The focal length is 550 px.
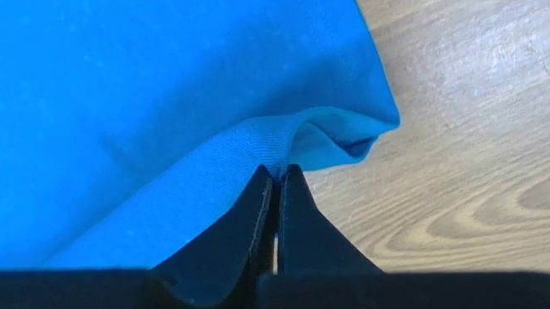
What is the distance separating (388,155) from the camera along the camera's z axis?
0.785ft

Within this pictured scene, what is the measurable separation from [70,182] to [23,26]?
3.02 inches

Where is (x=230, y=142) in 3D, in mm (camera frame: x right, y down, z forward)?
(-17, -5, 210)

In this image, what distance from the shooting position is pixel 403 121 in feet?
0.761

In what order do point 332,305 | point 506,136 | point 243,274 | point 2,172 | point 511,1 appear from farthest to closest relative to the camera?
point 2,172, point 506,136, point 511,1, point 243,274, point 332,305

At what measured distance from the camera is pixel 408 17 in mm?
213

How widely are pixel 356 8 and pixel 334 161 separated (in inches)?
2.55

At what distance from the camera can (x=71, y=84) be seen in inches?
9.72

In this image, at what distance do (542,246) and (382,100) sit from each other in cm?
10.3

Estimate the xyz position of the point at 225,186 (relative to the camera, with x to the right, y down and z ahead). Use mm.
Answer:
(-19, 12, 216)

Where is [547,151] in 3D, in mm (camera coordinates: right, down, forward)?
(116, -1, 228)

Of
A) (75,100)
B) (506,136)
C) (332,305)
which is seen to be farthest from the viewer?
(75,100)

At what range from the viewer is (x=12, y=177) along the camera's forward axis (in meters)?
0.273

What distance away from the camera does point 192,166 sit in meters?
0.220

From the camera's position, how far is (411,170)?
0.241m

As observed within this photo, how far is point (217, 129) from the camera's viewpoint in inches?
9.68

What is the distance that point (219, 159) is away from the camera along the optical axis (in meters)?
0.214

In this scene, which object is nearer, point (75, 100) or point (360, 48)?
point (360, 48)

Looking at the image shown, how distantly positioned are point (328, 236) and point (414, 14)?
0.144 metres

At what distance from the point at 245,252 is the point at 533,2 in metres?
0.173

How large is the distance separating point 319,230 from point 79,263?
20.4cm

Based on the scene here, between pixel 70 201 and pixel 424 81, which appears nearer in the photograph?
pixel 424 81

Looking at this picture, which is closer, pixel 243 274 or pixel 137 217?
pixel 243 274
